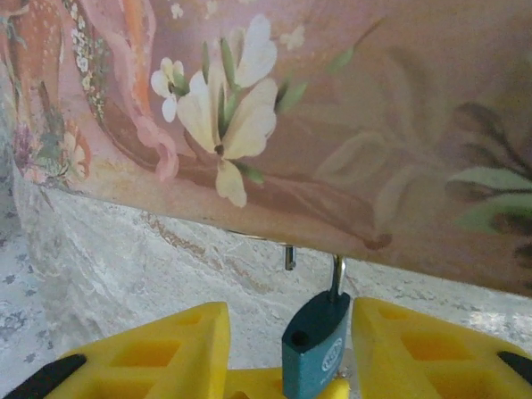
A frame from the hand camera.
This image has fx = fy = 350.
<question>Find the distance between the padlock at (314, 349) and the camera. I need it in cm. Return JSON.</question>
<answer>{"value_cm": 8.8}</answer>
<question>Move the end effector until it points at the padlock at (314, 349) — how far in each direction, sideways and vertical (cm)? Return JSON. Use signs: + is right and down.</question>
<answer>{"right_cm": 0.6, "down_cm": 0.4}</answer>
